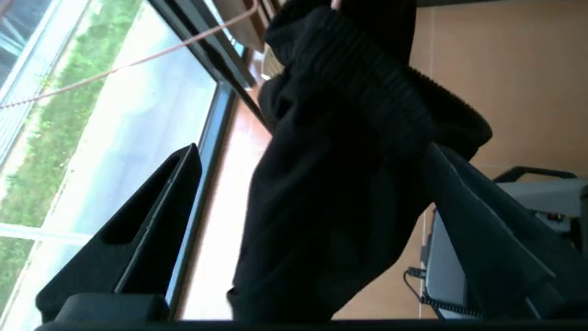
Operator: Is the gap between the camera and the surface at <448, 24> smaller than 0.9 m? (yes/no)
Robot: No.
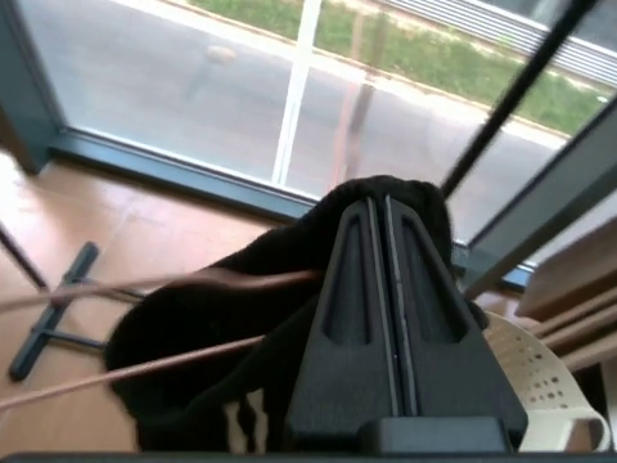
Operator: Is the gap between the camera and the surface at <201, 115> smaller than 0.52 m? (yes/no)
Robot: No.
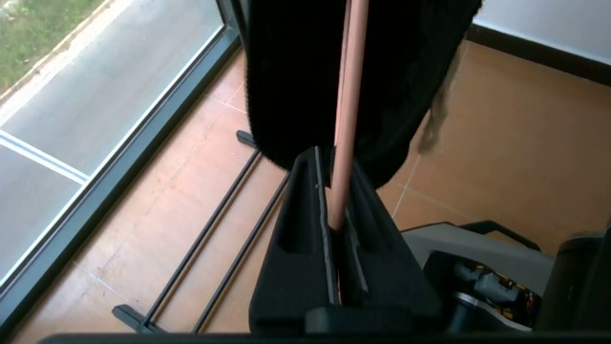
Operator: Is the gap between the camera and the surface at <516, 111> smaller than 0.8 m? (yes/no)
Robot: No.
